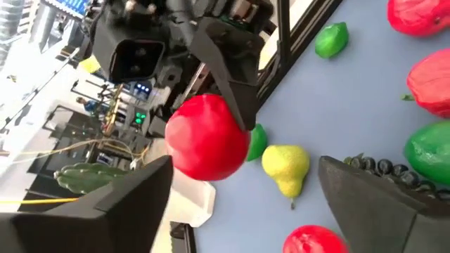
Q1. If you tore the picture into two strips with a vertical tear separating the red apple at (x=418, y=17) from the red fruit at (x=207, y=140), which strip would the red apple be on, the left or right strip?
A1. Right

Q2. If you cropped inward from the left edge of this photo, which would be cut off first, the red apple or the red fruit at (x=207, y=140)?
A2. The red fruit

Q3. Which of the red fruit at (x=207, y=140) or the red apple would a wiper moving downward from the image's top border reach sooner?
A3. The red apple

Q4. Consider two claims. First: the red fruit at (x=207, y=140) is farther from the lens than the red apple. Second: the red apple is farther from the lens than the red fruit at (x=207, y=140). Which one is correct, the second claim or the first claim?
A4. The second claim

Q5. A curtain is lowered over the photo from its top edge. Which of the red apple or the red fruit at (x=207, y=140) gets covered first?
A5. The red apple

